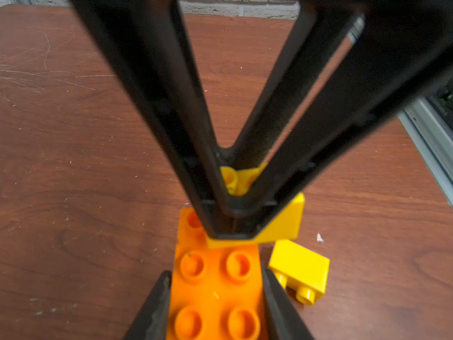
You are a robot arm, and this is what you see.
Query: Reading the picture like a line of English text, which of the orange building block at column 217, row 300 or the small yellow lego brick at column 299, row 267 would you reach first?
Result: the orange building block
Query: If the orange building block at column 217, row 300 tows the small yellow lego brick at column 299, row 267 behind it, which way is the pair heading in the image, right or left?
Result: left
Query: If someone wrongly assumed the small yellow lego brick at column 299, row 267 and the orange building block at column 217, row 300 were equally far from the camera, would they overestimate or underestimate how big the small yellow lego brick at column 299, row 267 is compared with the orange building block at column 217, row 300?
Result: underestimate
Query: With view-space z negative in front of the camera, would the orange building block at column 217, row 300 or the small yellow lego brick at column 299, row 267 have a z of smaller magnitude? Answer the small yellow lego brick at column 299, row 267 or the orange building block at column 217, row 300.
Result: the orange building block
